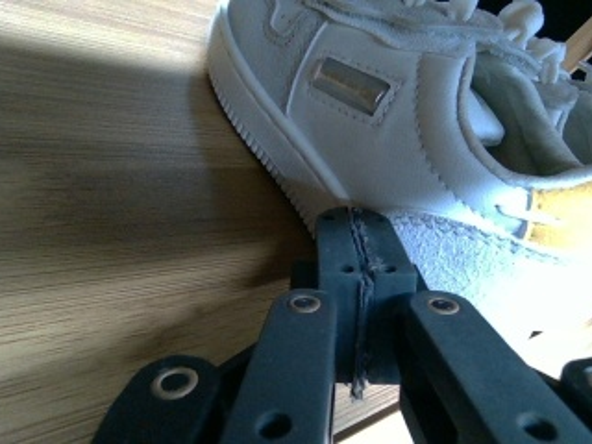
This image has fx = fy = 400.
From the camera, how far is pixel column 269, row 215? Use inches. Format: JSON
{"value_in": 4.2}
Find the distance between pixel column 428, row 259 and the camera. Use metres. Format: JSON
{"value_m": 0.099}
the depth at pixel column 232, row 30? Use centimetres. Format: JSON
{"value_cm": 13.0}
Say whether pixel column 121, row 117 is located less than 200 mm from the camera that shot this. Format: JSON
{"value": true}
